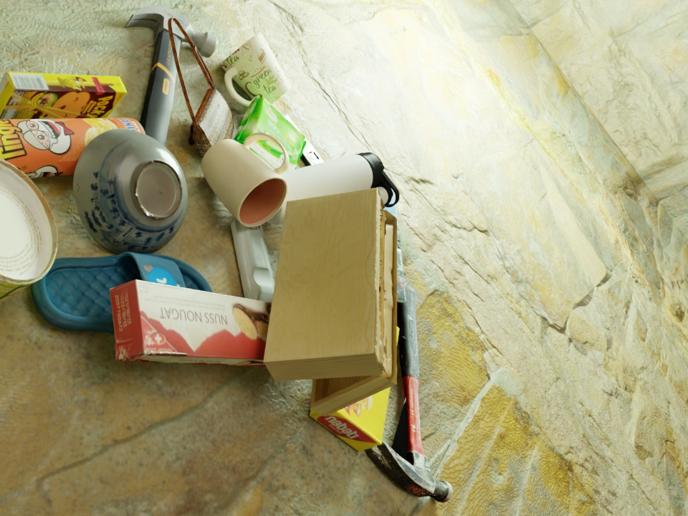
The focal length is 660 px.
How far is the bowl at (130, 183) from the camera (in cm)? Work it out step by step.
Edge pixels: (130, 129), (130, 251)
True span across the view: about 13.8 cm
Apparent span = 251 - 129 = 122 px
Distance from the camera = focal length * true span / apparent span = 660 * 13.8 / 122 = 74.7 cm
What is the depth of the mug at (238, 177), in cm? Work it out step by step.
Edge pixels: (210, 147), (276, 213)
True span across the view: about 12.4 cm
Apparent span = sqrt((276 - 210)^2 + (213 - 147)^2) = 93 px
Distance from the camera = focal length * true span / apparent span = 660 * 12.4 / 93 = 88.0 cm
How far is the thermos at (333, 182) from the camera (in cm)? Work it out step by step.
Edge pixels: (283, 176), (391, 180)
True span across the view: about 16.1 cm
Apparent span = sqrt((391 - 283)^2 + (180 - 176)^2) = 108 px
Distance from the camera = focal length * true span / apparent span = 660 * 16.1 / 108 = 98.4 cm
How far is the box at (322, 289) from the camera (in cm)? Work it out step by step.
Edge pixels: (329, 195), (329, 414)
True span across the view: about 26.6 cm
Apparent span = 414 - 195 = 219 px
Distance from the camera = focal length * true span / apparent span = 660 * 26.6 / 219 = 80.2 cm
